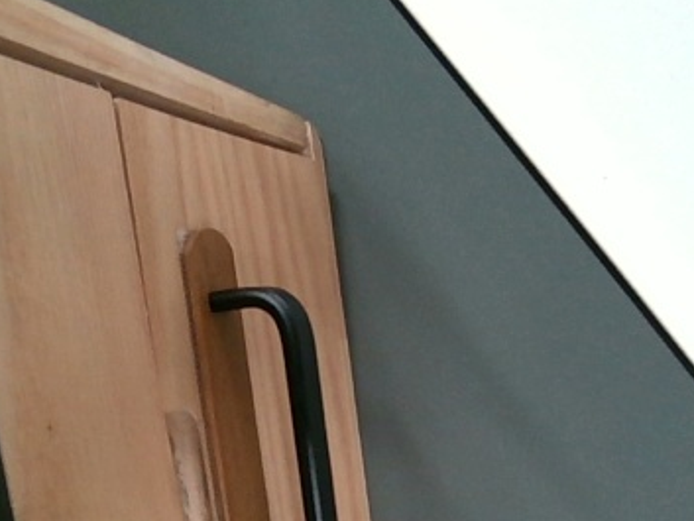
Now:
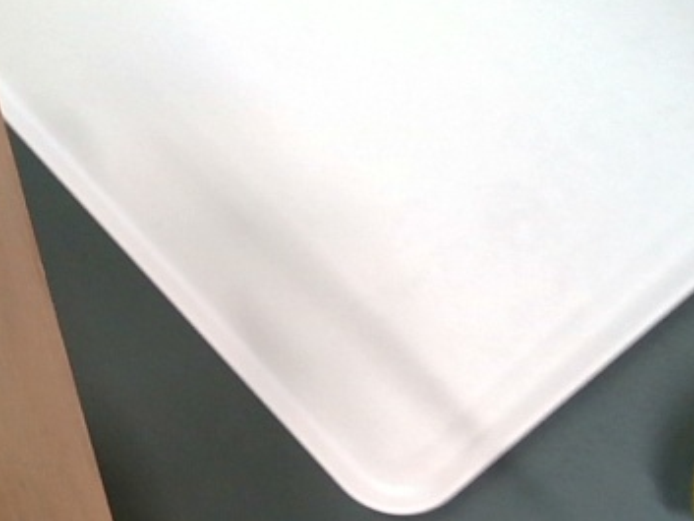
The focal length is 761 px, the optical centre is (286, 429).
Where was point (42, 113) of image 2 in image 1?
[476, 37]
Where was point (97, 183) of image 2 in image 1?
[534, 124]
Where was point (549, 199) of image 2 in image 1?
out of view
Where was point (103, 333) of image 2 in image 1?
[504, 296]
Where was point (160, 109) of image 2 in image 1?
[638, 41]
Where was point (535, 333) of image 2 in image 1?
out of view
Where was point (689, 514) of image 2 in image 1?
out of view
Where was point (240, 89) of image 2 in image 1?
out of view
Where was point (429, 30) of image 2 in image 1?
out of view
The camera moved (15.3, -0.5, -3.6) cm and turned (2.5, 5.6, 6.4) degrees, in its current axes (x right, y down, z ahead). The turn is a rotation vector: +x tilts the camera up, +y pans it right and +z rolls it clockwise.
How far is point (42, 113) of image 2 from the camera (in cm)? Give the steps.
Match in image 1: (476, 37)
Lens distortion: small
With the camera's turn undone = (476, 37) rotated by (-2.5, -5.6, -6.4) degrees = (355, 70)
Disparity in x = 355 - 42 = 313 px
Pixels from centre = 355 - 286 = 69 px
Depth = (focal length * move right - pixels from centre * move ahead) / disparity = (761 * 15.3 - 69 * (-3.6)) / 313 = (11643.3 - (-248.4)) / 313 = 11891.7 / 313 = 38.0 cm
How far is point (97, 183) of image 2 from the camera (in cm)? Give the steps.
Match in image 1: (534, 124)
Lens distortion: small
With the camera's turn undone = (534, 124) rotated by (-2.5, -5.6, -6.4) degrees = (419, 148)
Disparity in x = 419 - 97 = 322 px
Pixels from centre = 419 - 286 = 133 px
Depth = (focal length * move right - pixels from centre * move ahead) / disparity = (761 * 15.3 - 133 * (-3.6)) / 322 = (11643.3 - (-478.8)) / 322 = 12122.1 / 322 = 37.6 cm
